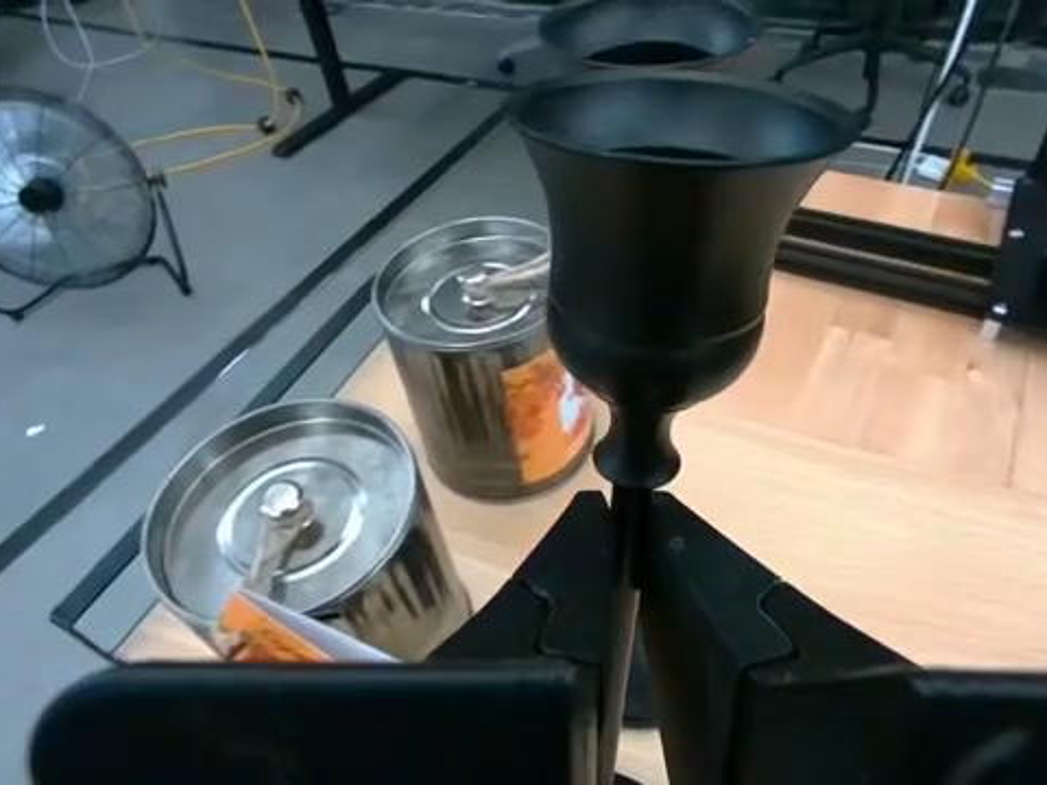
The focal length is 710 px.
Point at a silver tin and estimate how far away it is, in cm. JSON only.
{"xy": [500, 411], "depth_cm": 25.9}
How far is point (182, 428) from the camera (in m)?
1.829
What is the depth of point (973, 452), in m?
0.475
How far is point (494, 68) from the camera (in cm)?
311.4
